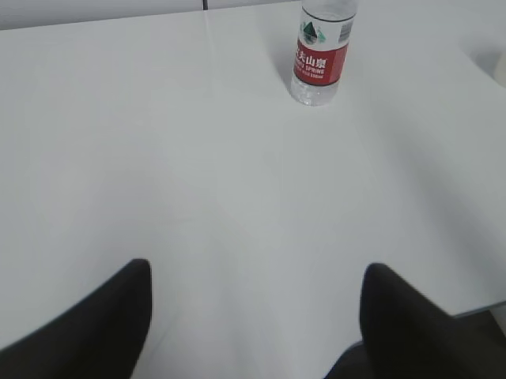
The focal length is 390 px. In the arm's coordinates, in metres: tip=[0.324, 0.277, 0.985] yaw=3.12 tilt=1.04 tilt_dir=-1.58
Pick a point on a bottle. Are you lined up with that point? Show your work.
Bottle: at (327, 19)
Spot straight below the gripper: below the picture
Offset right in the picture: about 0.074 m
Offset up in the picture: about 0.348 m
Picture right, in the arm's axes = (cos(yaw), sin(yaw)) = (cos(3.12), sin(3.12)) = (-1.000, 0.022)
Picture up, in the arm's axes = (-sin(yaw), cos(yaw)) = (-0.022, -1.000)
Move = offset right * picture right + offset up * picture up = 0.074 * (-1.000, 0.022) + 0.348 * (-0.022, -1.000) = (-0.082, -0.346) m
Target = tip + move = (0.324, 0.277) + (-0.082, -0.346) = (0.242, -0.069) m
Length of the move = sqrt((-0.082)^2 + (-0.346)^2) = 0.356 m
Lined up (within 0.02 m)? 0.356 >= 0.02, so no
